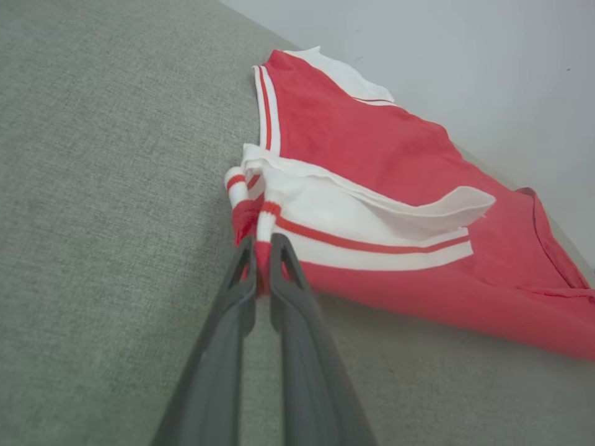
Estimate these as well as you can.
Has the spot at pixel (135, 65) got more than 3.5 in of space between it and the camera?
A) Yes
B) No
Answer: A)
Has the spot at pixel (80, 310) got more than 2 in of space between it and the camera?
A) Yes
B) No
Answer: A)
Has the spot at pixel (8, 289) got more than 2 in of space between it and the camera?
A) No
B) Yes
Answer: B)
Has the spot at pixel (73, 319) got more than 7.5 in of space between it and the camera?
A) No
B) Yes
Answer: A)
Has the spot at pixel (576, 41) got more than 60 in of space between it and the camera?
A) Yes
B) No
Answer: B)
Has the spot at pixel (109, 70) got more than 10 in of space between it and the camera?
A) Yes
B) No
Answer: B)
